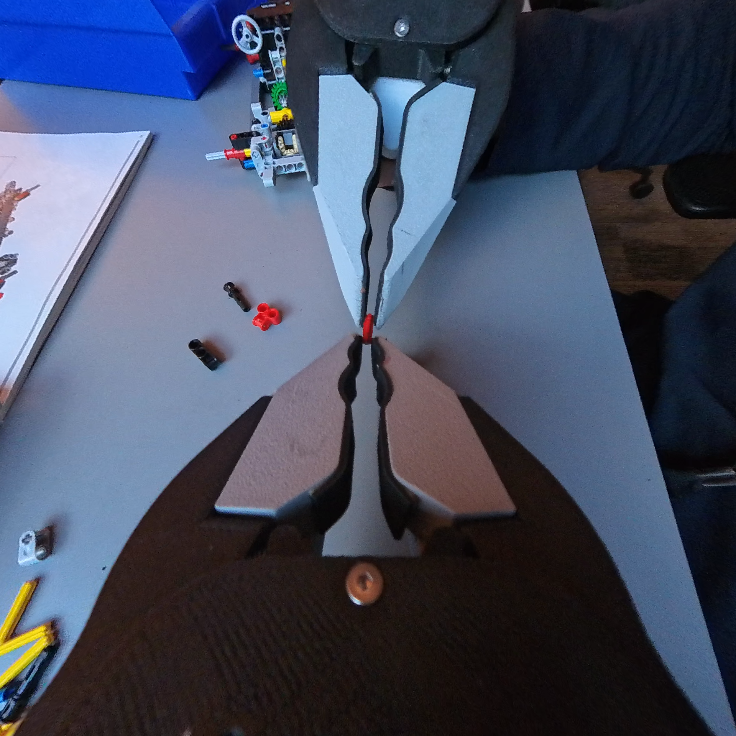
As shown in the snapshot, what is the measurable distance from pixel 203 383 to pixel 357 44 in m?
0.179

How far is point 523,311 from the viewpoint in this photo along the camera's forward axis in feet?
0.637

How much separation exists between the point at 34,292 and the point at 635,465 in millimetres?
385

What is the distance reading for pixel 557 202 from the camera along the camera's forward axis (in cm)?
22.8

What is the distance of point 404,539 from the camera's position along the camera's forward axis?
149 millimetres

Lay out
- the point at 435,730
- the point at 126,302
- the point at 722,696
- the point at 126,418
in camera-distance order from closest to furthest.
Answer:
the point at 435,730 → the point at 722,696 → the point at 126,418 → the point at 126,302

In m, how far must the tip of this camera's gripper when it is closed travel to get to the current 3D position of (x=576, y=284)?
0.148

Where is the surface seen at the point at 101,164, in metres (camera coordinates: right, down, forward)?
(-0.231, -0.177, 0.268)

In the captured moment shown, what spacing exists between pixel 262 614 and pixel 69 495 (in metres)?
0.189

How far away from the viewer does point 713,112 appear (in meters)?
0.227

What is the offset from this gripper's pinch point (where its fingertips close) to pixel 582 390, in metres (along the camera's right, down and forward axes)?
(0.120, 0.028, 0.020)

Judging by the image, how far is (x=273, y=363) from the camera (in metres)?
0.190

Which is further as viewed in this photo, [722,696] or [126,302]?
[126,302]

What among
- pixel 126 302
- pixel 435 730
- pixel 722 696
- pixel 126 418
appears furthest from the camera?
pixel 126 302

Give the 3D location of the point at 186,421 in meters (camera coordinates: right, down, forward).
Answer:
(-0.105, 0.031, 0.178)

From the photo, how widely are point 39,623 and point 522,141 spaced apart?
0.389 metres

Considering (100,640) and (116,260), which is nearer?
(100,640)

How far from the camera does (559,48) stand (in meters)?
0.195

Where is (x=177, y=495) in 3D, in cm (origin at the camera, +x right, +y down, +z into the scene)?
(-4.1, 2.8, 6.7)

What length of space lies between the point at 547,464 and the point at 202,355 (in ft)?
0.671

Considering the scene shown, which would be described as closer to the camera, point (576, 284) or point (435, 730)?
point (435, 730)

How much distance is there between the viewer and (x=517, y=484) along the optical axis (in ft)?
0.229

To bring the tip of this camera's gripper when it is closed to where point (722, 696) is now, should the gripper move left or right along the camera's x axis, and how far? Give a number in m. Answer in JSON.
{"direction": "right", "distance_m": 0.140}

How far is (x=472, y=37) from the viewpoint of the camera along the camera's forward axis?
0.117 meters

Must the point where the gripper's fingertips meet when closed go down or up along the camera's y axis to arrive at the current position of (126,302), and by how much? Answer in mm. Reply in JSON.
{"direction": "up", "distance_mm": 31}

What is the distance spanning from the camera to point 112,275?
0.224 meters

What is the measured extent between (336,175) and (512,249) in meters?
0.140
